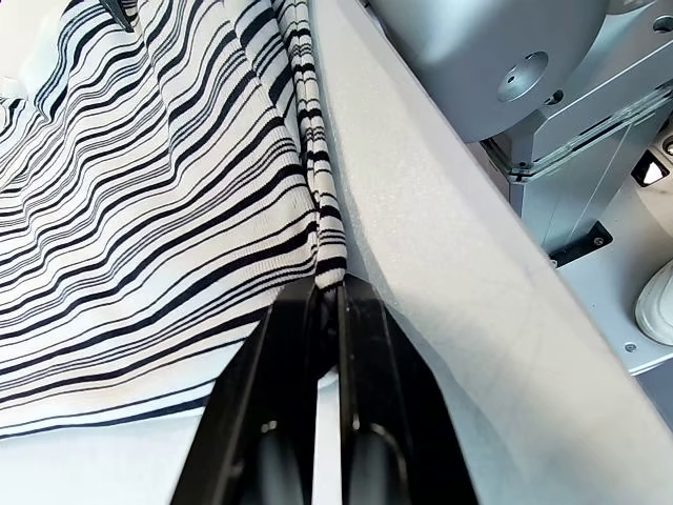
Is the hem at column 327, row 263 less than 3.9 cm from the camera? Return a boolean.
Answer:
False
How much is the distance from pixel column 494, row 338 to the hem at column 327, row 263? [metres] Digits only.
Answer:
0.049
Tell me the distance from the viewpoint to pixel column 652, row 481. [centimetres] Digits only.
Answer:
7.2
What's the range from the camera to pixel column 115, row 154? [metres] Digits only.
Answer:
0.195
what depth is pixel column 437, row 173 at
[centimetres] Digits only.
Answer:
10.0
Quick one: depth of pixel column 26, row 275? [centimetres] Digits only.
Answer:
22.5
